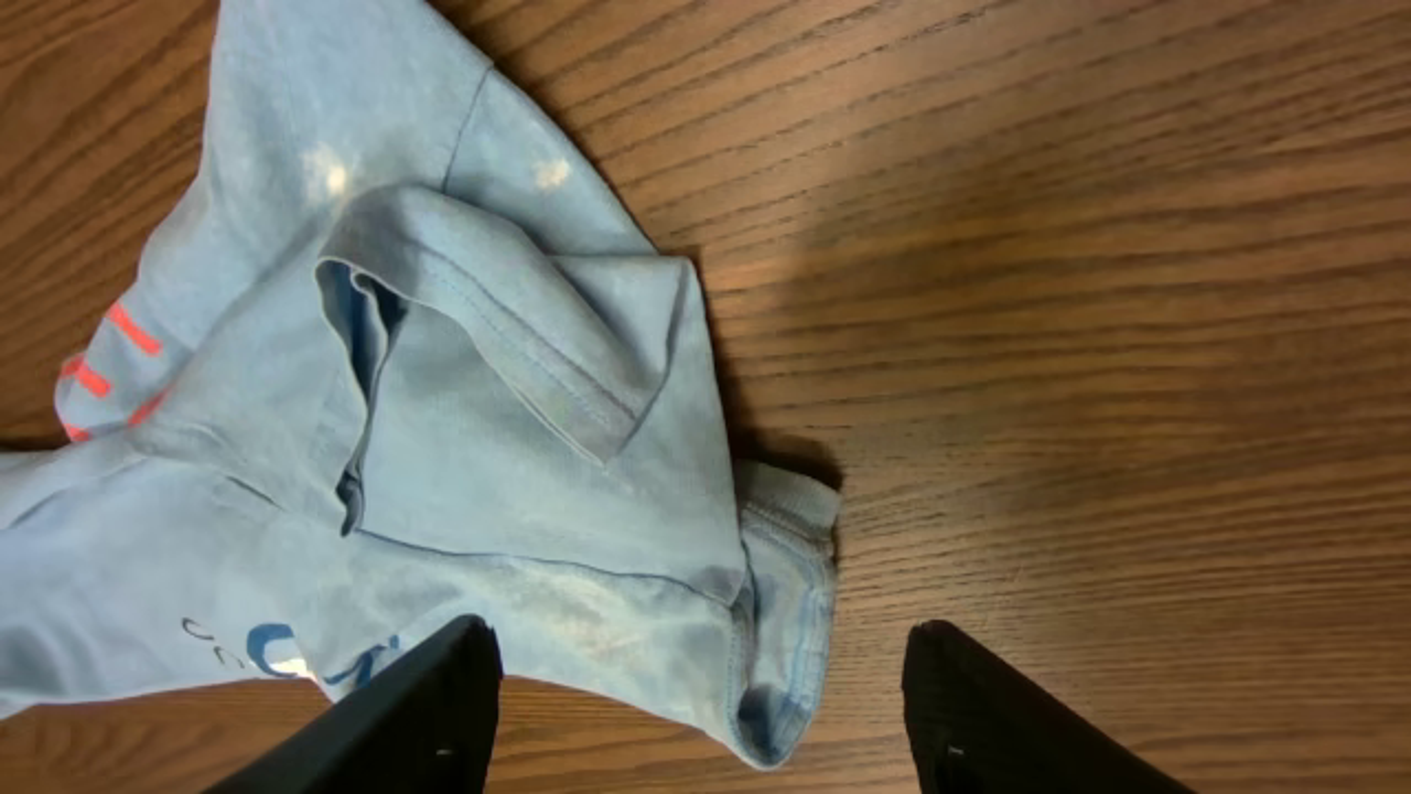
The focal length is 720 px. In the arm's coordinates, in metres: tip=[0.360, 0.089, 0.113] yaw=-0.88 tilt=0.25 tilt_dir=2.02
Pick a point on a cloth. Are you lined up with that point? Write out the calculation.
Cloth: at (389, 400)
Spot straight below the gripper: (805, 368)
Error right in the picture: about -0.111 m
Error up in the picture: about -0.008 m
Picture right, in the arm's axes = (cos(yaw), sin(yaw)) = (cos(-0.88), sin(-0.88)) = (0.637, -0.771)
Picture up, in the arm's axes = (-sin(yaw), cos(yaw)) = (0.771, 0.637)
Move = error right * picture right + error up * picture up = -0.111 * (0.637, -0.771) + (-0.008) * (0.771, 0.637) = (-0.077, 0.080) m
New position = tip + move = (0.360, 0.089) + (-0.077, 0.080) = (0.283, 0.169) m
Length of the move = sqrt((-0.077)^2 + 0.080^2) = 0.111 m
Lined up (within 0.02 m)? 0.111 >= 0.02, so no
